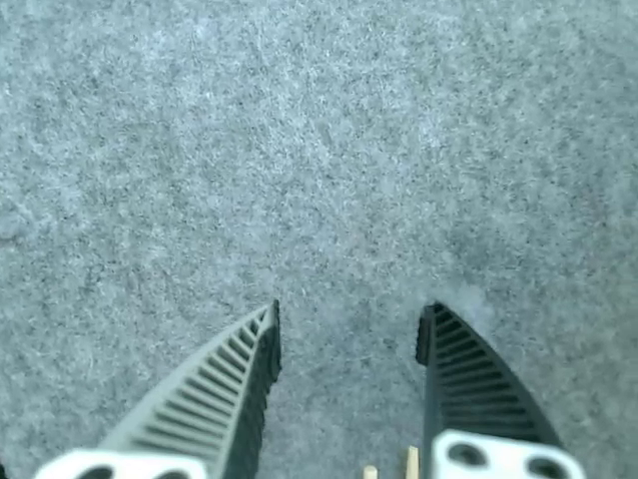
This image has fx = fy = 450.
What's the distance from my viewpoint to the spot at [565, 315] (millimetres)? It's about 190 millimetres away.
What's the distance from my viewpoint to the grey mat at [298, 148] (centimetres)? It's 17.5 centimetres away.
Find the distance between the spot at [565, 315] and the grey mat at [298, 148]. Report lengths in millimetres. Best guess: 130 millimetres.
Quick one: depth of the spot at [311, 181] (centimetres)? Somewhere near 17.7 centimetres.
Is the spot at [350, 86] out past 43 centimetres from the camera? No
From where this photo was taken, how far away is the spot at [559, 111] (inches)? 7.2 inches, roughly.
